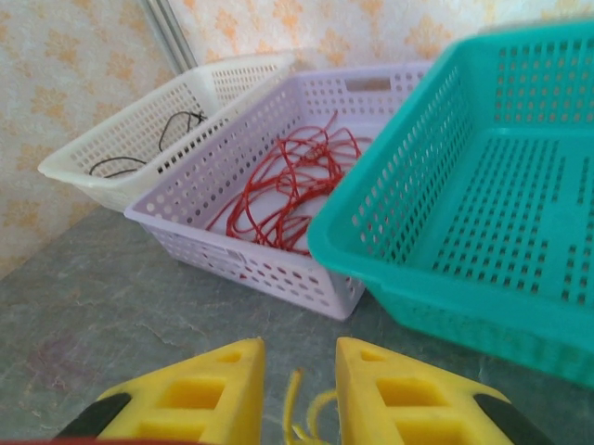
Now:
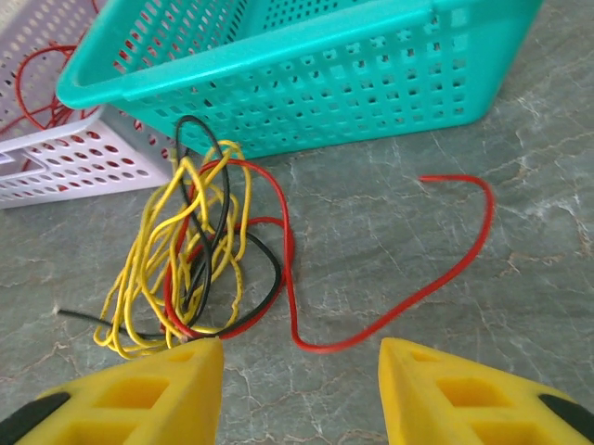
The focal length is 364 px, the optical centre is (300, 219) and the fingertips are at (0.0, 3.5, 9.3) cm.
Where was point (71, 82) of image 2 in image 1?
[324, 237]
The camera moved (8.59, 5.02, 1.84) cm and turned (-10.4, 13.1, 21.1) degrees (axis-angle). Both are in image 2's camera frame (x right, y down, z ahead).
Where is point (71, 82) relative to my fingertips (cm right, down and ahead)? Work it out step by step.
Same point in image 1: (324, 237)
Lens distortion: small
Without the rotation = (324, 237) rotated by (10.4, -13.1, -21.1) degrees = (234, 177)
Disparity in x = 234 - 71 = 163 px
Pixels from centre = 234 - 300 = -66 px
Depth = (focal length * move right - pixels from centre * move ahead) / disparity = (364 * 8.59 - (-66) * 1.84) / 163 = (3126.76 - (-121.44)) / 163 = 3248.2 / 163 = 19.9 cm
Right of the camera: about -12.7 cm
Down from the camera: about -7.6 cm
From the fingertips = (right, down, depth) - fingertips = (-12.7, -7.6, 19.9) - (0.0, 3.5, 9.3) = (-12.7, -11.1, 10.6) cm
Is that point where the fingertips would close? no
